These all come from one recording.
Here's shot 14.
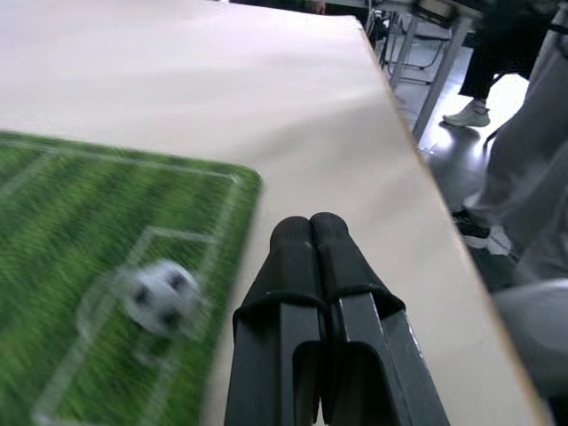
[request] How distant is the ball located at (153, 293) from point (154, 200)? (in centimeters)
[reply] 6.0 cm
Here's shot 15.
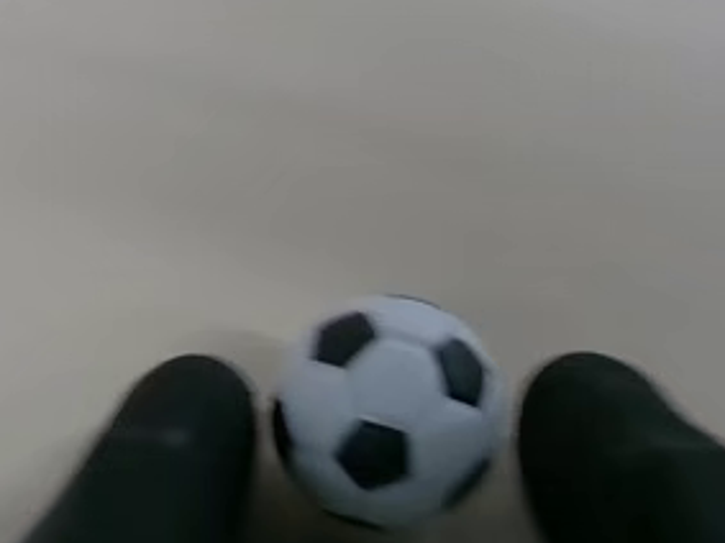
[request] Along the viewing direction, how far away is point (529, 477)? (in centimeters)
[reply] 9.8 cm
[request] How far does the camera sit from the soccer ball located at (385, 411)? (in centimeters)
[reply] 9.5 cm
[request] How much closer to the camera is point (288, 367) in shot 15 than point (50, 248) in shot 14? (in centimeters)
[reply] 4.0 cm
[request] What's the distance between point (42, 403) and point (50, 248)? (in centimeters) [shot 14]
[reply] 6.3 cm
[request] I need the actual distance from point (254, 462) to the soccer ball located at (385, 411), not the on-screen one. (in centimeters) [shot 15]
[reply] 1.4 cm
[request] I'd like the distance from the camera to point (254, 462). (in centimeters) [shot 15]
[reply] 9.8 cm
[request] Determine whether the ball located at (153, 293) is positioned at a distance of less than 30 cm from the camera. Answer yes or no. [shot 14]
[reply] yes
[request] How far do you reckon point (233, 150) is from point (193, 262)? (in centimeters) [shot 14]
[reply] 9.3 cm
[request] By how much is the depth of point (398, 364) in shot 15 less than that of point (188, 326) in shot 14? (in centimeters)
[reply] 2.2 cm
